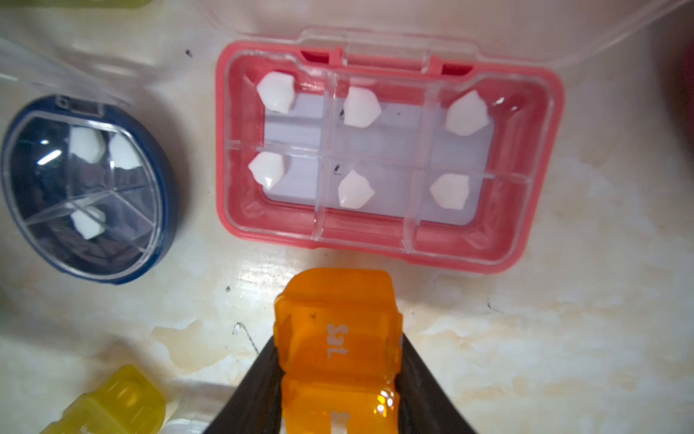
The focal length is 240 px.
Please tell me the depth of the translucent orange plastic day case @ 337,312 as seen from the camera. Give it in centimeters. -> That's 7.8cm.
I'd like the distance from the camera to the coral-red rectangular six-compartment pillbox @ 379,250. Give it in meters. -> About 0.096m from the camera.
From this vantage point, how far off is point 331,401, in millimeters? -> That's 82mm.
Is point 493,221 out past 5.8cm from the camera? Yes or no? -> Yes
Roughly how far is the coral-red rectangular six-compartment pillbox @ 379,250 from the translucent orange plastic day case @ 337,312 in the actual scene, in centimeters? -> Somewhere around 2.9cm.
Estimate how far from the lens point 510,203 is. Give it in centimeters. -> About 9.0cm from the camera.
